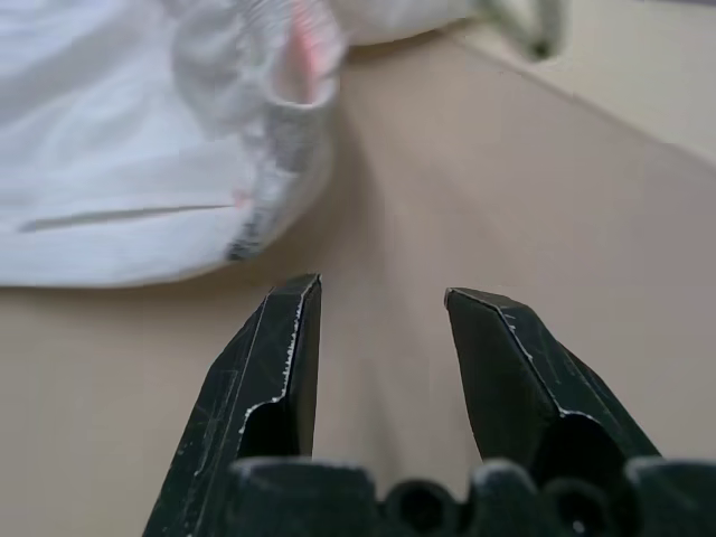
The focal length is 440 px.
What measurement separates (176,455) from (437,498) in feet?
0.113

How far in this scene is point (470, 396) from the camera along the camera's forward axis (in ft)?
0.283

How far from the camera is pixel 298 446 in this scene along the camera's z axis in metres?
0.062

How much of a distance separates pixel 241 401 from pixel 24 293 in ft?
0.629

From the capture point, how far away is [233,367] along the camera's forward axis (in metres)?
0.064

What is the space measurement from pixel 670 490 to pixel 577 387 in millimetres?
15

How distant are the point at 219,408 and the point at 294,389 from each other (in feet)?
0.034

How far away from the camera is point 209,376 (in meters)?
0.064

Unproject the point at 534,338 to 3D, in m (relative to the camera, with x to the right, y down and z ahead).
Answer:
(0.028, 0.011, 0.069)

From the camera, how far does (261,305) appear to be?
7.6 cm

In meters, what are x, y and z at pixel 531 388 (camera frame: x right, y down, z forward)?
(0.026, 0.017, 0.063)

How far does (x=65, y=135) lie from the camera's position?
9.89 inches

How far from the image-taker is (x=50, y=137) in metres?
0.252

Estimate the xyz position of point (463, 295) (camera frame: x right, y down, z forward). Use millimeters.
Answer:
(23, 6, 93)

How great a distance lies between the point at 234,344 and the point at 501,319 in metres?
0.043

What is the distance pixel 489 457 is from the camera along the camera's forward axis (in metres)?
0.076

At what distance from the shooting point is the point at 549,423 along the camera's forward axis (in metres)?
0.060
